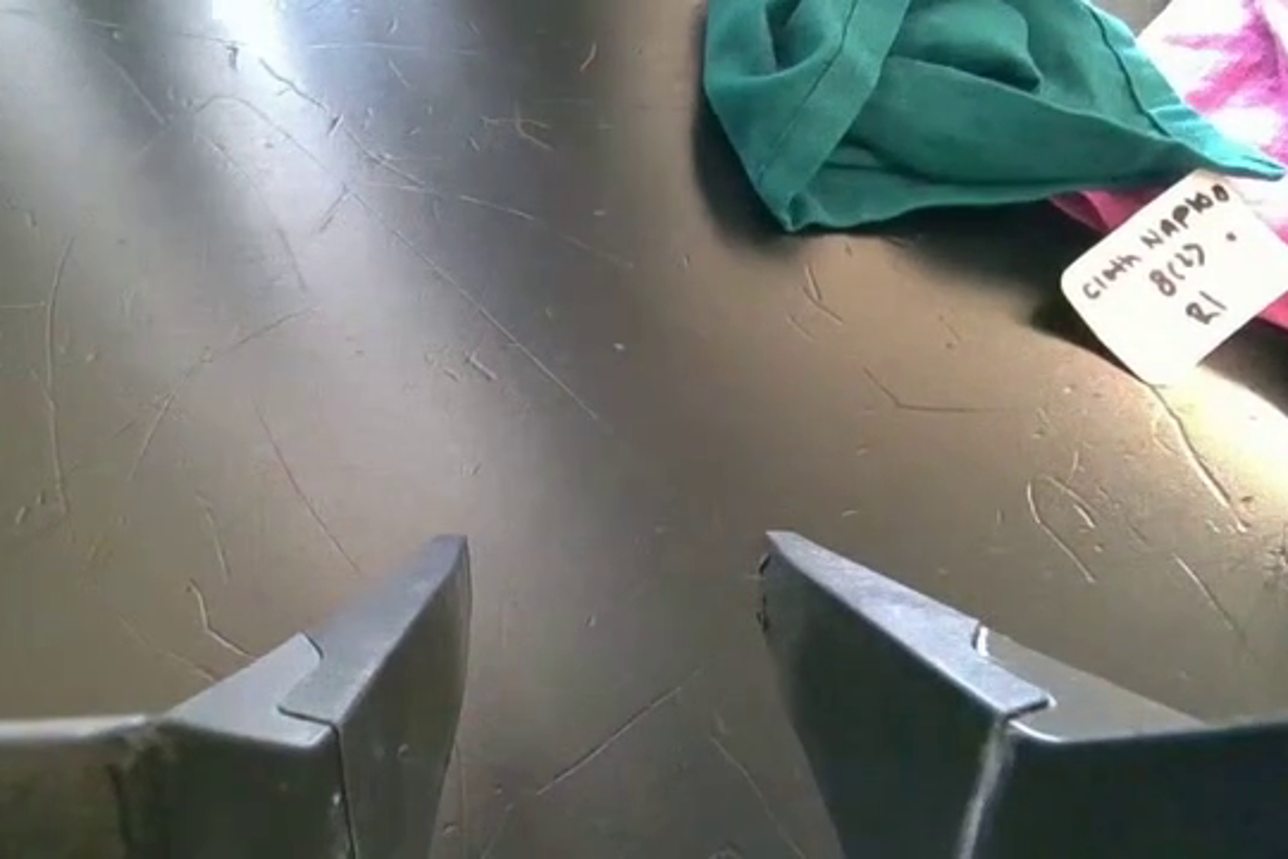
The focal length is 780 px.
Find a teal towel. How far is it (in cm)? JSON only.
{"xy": [900, 106], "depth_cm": 18.9}
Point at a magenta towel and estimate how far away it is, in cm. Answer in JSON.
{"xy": [1222, 44], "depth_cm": 22.2}
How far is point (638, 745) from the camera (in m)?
0.137
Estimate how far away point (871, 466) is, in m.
0.165
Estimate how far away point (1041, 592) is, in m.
0.151
